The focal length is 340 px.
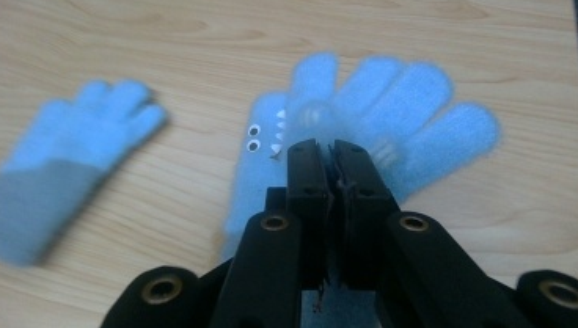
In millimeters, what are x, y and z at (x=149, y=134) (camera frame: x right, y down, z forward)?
(-90, -19, 220)

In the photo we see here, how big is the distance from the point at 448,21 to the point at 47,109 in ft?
0.976

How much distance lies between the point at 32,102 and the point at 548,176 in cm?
34.1

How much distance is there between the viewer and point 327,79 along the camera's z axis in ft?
0.761

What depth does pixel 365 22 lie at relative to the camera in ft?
0.860

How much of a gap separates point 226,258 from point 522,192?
16.8 cm

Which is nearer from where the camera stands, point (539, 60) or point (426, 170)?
point (426, 170)

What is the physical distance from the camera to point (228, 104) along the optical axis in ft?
0.760

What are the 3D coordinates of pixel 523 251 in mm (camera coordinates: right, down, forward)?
(121, 45, 176)

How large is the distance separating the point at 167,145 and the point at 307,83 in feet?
0.330

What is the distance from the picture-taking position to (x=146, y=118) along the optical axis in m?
0.219

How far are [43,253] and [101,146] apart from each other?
0.215ft

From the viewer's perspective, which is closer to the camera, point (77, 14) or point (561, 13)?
point (561, 13)

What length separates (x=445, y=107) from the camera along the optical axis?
216 millimetres

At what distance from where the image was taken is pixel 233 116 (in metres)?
0.226

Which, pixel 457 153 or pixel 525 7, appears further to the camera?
pixel 525 7

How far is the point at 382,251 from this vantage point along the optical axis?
0.075 m

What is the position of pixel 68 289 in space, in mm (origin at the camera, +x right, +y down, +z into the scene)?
(-116, 66, 180)

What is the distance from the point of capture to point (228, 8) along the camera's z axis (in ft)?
0.914

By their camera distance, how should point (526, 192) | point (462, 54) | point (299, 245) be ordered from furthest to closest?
point (462, 54), point (526, 192), point (299, 245)

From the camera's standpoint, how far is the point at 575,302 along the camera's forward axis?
54 mm

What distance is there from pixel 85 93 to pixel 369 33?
0.687 ft

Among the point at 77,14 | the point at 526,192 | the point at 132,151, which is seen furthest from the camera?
the point at 77,14
